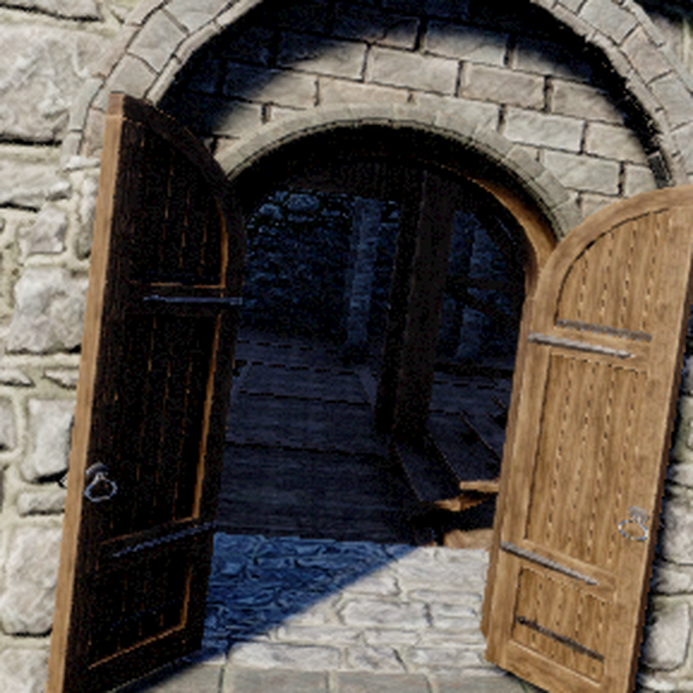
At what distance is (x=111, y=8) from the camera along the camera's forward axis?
12.2ft

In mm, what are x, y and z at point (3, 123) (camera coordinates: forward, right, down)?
(3755, -1559, -1048)

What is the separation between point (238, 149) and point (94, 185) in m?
0.67

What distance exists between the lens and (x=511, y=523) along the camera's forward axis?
411 cm

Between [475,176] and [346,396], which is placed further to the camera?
[346,396]

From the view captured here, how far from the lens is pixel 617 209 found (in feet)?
12.0

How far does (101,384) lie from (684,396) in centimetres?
280

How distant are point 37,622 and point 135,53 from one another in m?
2.63

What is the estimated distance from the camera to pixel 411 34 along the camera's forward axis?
385cm

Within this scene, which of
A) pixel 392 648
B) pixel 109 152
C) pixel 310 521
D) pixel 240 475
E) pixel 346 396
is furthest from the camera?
pixel 346 396

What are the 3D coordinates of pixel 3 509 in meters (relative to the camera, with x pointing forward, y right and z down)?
(3.71, -1.50, 0.72)

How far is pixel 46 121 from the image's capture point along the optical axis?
12.3 ft

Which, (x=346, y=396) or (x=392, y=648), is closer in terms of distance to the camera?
(x=392, y=648)

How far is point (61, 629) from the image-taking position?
3.50 m

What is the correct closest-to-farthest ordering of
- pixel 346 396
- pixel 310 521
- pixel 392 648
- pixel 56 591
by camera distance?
pixel 56 591, pixel 392 648, pixel 310 521, pixel 346 396

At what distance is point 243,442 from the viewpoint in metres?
8.81

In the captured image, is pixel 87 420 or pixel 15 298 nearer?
pixel 87 420

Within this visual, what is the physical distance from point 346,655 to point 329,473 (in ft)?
12.1

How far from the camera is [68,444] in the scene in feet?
12.1

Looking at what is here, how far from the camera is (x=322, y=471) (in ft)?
26.6

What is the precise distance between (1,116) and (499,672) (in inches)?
151

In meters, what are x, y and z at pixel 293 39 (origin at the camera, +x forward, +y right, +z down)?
(3.83, -0.24, -1.54)

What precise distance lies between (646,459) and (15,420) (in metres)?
2.90
